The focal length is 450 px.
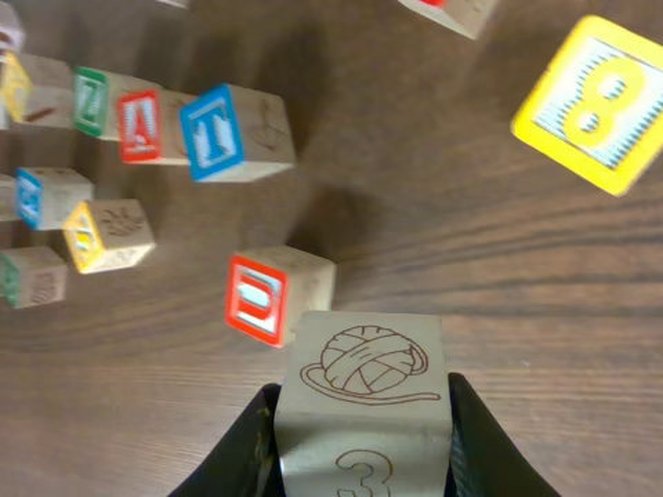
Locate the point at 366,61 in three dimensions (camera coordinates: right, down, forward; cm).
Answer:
(1.3, -7.0, 16.7)

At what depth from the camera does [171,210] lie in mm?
246

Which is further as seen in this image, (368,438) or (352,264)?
(352,264)

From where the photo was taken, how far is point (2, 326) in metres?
0.411

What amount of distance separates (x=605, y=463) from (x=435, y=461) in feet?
0.308

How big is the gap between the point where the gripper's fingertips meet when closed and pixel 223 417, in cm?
16.8

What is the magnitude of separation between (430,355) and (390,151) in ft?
0.320

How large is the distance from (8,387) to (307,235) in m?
0.386

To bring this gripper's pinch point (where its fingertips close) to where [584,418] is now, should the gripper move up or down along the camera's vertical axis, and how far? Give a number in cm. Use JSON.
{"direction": "down", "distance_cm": 2.0}

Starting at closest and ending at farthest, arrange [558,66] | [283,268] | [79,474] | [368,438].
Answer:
[368,438] → [558,66] → [283,268] → [79,474]

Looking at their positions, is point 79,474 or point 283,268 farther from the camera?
point 79,474

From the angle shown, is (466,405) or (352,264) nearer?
(466,405)

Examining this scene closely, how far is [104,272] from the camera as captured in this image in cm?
29.6

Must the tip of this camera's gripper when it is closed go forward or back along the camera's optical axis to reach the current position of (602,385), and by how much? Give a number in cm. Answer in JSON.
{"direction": "forward", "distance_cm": 3.6}

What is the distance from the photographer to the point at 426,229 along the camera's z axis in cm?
16.0

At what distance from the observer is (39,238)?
0.345m

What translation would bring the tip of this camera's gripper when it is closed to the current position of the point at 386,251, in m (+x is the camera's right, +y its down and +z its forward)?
(0.017, -0.033, 0.076)

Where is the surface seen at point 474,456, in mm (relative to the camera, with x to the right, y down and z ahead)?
(22, 32, 67)

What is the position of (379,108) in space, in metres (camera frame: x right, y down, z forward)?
(0.018, -0.052, 0.166)

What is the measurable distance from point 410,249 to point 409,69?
64mm

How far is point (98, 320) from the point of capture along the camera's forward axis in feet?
1.010

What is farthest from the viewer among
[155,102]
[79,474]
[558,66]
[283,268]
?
[79,474]

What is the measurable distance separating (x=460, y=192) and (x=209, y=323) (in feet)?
0.495

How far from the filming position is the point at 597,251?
0.129 metres

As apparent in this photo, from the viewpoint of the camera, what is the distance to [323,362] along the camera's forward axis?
87 mm

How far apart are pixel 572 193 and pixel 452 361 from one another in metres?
0.070

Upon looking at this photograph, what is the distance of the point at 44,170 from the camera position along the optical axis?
0.290m
